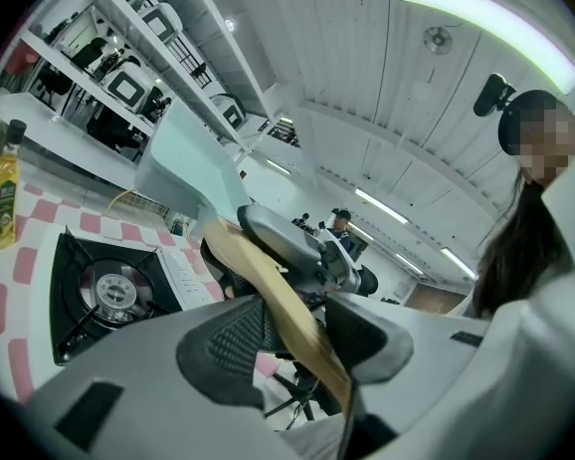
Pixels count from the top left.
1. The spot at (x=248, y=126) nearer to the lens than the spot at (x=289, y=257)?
No.
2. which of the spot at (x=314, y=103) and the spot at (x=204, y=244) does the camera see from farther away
The spot at (x=314, y=103).
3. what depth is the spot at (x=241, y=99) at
1.25 m.
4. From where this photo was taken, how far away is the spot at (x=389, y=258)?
4.64 m.
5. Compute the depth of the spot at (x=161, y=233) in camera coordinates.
0.48 m.
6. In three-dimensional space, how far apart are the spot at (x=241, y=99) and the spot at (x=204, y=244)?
1.84 m.
